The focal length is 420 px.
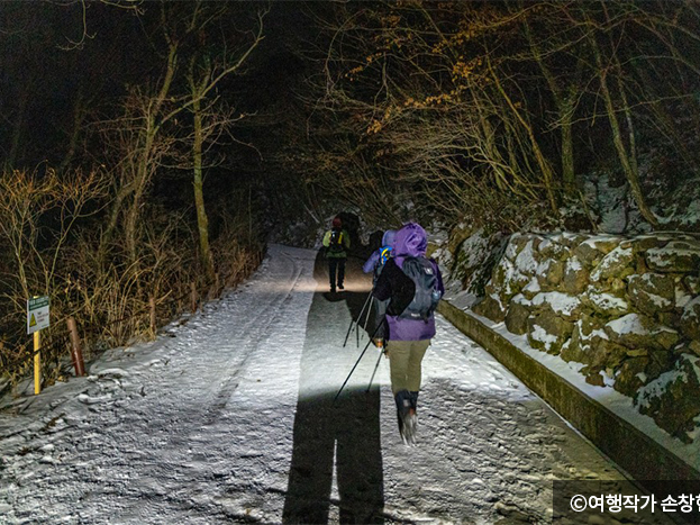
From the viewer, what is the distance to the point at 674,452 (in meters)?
3.73

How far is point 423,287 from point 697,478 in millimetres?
2663

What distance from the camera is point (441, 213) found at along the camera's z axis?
18.7m

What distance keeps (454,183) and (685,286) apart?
9.03 metres

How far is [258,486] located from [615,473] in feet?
11.0

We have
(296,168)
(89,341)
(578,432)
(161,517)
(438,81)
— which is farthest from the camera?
(296,168)

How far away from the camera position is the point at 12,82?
17.5 metres

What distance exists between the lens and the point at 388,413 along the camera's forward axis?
5.24 metres

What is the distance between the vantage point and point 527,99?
13313mm

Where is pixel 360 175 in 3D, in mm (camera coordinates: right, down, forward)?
(538, -4808, 23529)

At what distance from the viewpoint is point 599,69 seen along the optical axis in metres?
7.53

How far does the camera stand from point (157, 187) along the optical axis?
22157mm

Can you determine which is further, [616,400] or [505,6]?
[505,6]

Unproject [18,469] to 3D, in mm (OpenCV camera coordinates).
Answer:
(-3214, 2003, 3998)

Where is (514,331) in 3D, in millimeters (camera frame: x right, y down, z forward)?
(2754, 1154, 7212)

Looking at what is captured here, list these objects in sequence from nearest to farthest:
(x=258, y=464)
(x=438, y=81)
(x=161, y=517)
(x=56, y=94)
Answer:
(x=161, y=517)
(x=258, y=464)
(x=438, y=81)
(x=56, y=94)

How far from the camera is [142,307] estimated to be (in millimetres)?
8511

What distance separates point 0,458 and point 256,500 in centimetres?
279

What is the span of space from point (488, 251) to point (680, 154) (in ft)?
17.1

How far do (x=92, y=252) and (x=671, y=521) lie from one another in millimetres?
10700

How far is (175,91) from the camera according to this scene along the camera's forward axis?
52.7ft

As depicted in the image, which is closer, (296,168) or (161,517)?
(161,517)
